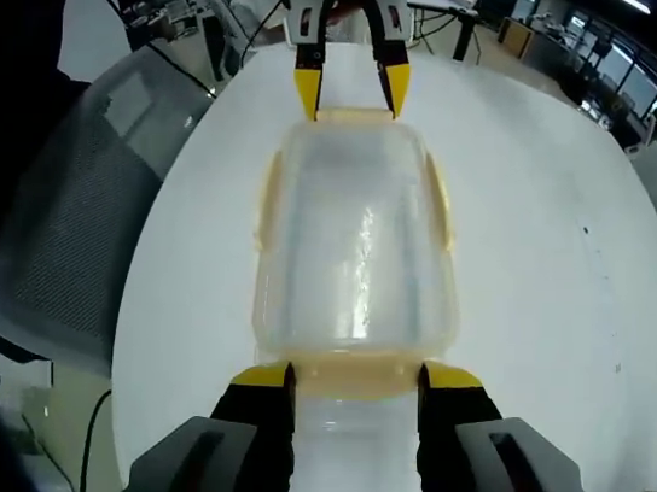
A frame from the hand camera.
**Question:** Work out how much farther pixel [545, 122] lies from the camera than pixel [324, 275] does. Answer in a sentence.
**Answer:** The distance from the camera to pixel [545, 122] exceeds that to pixel [324, 275] by 15.9 cm.

**Question:** Say the depth of pixel [516, 115]. Answer in a sentence.
**Answer:** The distance between the lens and pixel [516, 115] is 34.5 cm.

**Question:** From the viewpoint of this shot, is pixel [266, 147] under 15 cm away? Write 1 for yes and 0 for no.
**Answer:** 0

**Question:** What distance separates pixel [524, 123] from pixel [197, 339]? Answer in a sentence.
**Answer:** Pixel [524, 123] and pixel [197, 339] sit about 58.7 cm from each other.

**Question:** Along the camera's viewing axis, how much farther is pixel [170, 181] than pixel [197, 339]? Answer in a sentence.
**Answer:** The range offset of pixel [170, 181] beyond pixel [197, 339] is 8.6 cm.

**Question:** How far back from the lens is pixel [524, 123]? Answer in a sentence.
**Answer:** In camera coordinates, pixel [524, 123] has a depth of 33.3 cm.

